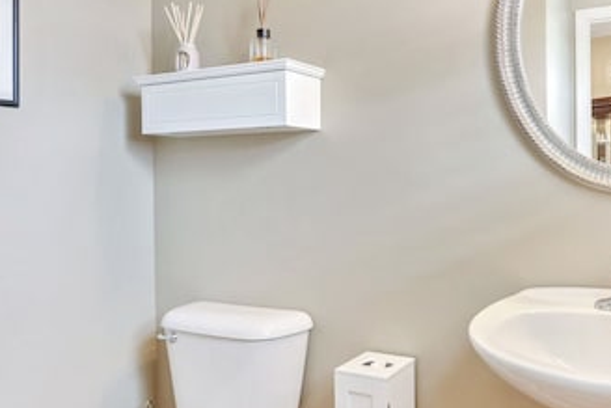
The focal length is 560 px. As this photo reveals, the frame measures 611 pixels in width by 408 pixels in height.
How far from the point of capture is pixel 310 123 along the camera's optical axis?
1.77 metres

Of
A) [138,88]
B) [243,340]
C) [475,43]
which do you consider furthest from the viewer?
[138,88]

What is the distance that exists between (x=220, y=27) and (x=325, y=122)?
0.58m

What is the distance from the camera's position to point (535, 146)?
4.56 feet

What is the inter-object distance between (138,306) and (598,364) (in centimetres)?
163

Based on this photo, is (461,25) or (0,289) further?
(0,289)

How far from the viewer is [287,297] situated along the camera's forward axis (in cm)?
193

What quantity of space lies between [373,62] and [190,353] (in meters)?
1.07

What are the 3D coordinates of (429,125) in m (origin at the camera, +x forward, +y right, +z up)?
(1.58, 0.36, 0.23)

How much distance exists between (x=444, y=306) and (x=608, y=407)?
0.69 metres

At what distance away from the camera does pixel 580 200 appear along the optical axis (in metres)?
1.34

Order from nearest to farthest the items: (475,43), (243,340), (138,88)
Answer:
(475,43) < (243,340) < (138,88)

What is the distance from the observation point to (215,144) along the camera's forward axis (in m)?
2.09

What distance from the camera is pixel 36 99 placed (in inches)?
76.2

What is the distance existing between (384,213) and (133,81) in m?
1.09

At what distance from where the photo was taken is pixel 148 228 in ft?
7.44

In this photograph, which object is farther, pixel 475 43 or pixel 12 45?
pixel 12 45

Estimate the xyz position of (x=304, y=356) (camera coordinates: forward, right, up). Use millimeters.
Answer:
(1863, 11, -481)

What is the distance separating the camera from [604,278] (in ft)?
4.33

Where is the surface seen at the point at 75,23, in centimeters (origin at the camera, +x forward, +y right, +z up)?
(202, -74, 61)

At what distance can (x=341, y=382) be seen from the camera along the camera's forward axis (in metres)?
1.58

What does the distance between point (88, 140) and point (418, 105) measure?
3.76 feet

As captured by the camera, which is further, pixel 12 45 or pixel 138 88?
pixel 138 88
